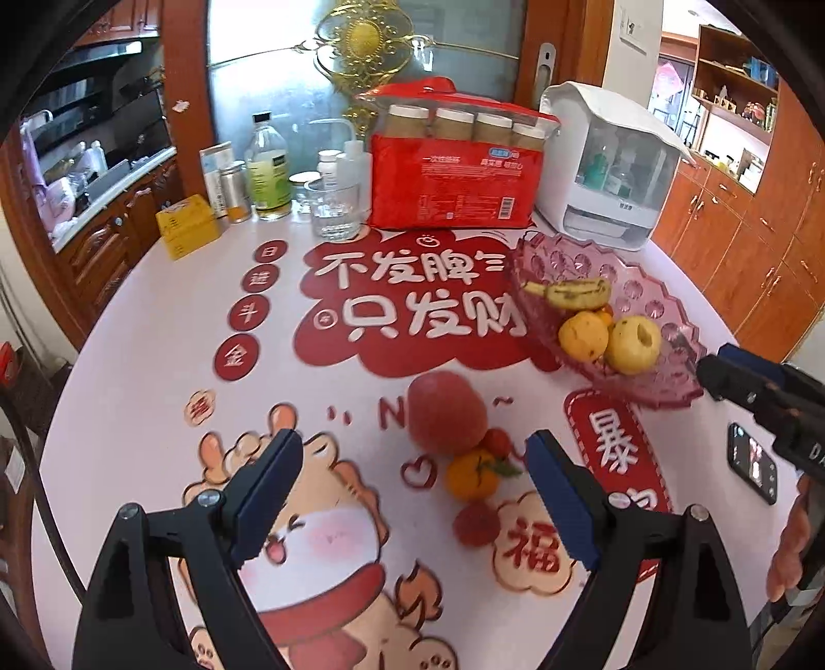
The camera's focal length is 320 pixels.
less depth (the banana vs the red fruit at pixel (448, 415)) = red fruit
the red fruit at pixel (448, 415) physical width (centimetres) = 5.6
